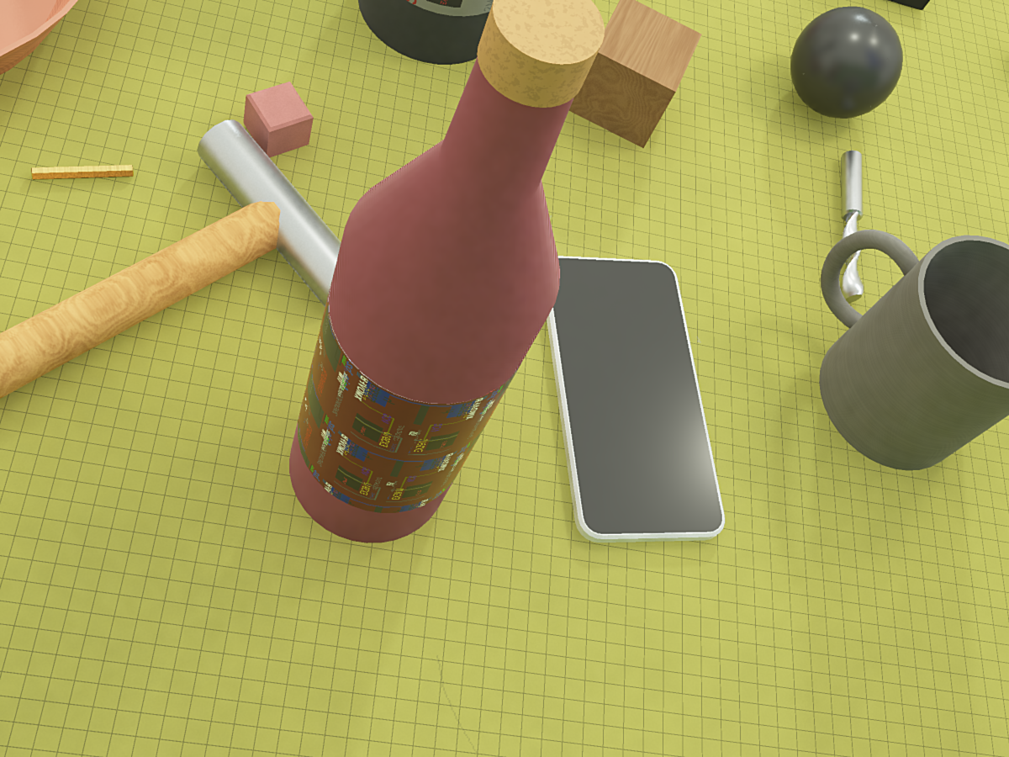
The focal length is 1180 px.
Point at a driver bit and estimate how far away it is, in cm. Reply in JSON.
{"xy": [81, 172], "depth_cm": 58.9}
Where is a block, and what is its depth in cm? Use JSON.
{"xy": [635, 71], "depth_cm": 65.4}
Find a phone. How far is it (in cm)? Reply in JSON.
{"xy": [631, 404], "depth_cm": 60.5}
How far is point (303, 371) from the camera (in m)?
0.576
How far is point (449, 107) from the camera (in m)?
0.675
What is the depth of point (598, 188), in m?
0.675
